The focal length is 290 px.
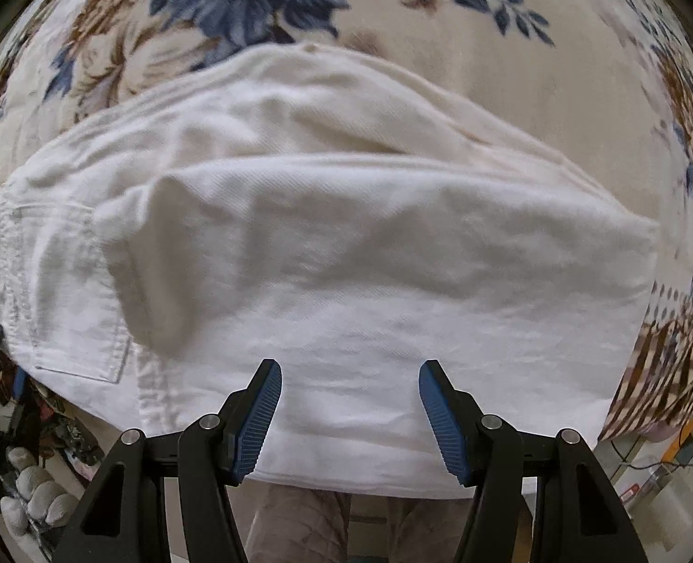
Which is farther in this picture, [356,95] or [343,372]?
[343,372]

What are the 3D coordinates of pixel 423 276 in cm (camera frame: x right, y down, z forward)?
(3.0, -0.2, 11.0)

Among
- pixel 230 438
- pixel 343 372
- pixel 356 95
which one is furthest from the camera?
pixel 343 372

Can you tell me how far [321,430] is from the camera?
12.3 cm

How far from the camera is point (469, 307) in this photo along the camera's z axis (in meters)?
0.115

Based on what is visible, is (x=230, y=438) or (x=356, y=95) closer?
(x=230, y=438)

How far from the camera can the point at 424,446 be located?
11.9cm

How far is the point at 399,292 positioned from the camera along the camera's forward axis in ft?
0.374

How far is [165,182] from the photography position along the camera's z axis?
89 mm

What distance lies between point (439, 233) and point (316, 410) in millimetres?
93

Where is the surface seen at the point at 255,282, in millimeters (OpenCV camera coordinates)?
(-38, 0, 115)

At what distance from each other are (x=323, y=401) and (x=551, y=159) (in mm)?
163

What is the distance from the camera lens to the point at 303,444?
4.85 inches

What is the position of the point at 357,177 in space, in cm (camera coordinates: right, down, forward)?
(0.4, -3.5, 9.3)

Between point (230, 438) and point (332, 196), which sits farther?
point (332, 196)

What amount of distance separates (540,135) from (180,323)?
0.660 ft

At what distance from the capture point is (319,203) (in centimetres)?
9.6

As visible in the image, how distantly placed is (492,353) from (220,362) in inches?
5.06

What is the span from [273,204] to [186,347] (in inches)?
3.34

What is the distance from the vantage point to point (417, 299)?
0.376 feet

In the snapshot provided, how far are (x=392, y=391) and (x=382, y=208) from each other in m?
0.078

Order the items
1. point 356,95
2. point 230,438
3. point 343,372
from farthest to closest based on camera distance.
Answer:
1. point 343,372
2. point 356,95
3. point 230,438

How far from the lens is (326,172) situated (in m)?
0.093
